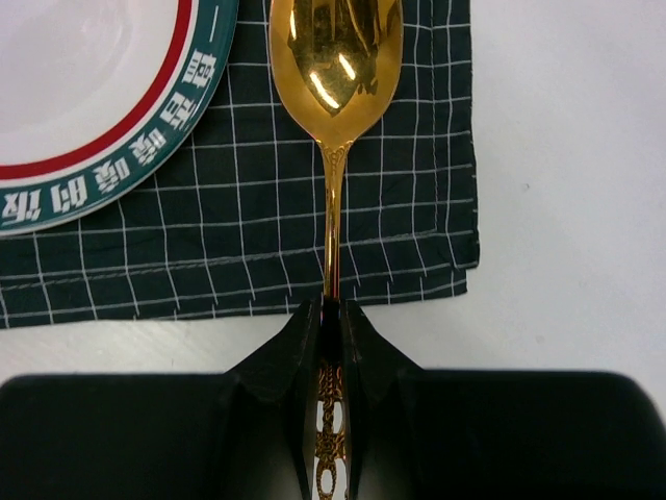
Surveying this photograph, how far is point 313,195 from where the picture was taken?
189 mm

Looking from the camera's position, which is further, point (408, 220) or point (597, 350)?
point (597, 350)

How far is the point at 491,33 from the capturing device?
19.6cm

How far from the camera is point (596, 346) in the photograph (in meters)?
0.236

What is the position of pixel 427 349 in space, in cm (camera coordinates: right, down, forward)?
(5.2, 5.3, 21.7)

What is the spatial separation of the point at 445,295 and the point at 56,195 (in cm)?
18.1

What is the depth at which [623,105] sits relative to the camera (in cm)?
21.5

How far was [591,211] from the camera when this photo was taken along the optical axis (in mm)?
221

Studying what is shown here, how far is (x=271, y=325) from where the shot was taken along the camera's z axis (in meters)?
0.200

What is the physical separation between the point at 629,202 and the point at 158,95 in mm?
245

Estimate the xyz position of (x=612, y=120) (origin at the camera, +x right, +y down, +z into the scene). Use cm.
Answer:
(15.0, -6.8, 21.5)

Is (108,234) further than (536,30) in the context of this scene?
No

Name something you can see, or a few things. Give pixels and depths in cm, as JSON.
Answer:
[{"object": "plate", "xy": [84, 84], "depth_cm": 16.3}, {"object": "checked cloth", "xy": [209, 240], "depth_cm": 18.3}]

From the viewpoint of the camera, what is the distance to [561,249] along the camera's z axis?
22.2 cm

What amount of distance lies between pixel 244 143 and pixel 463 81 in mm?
108

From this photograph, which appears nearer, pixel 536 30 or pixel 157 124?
pixel 157 124

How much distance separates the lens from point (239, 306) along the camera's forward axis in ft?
0.635
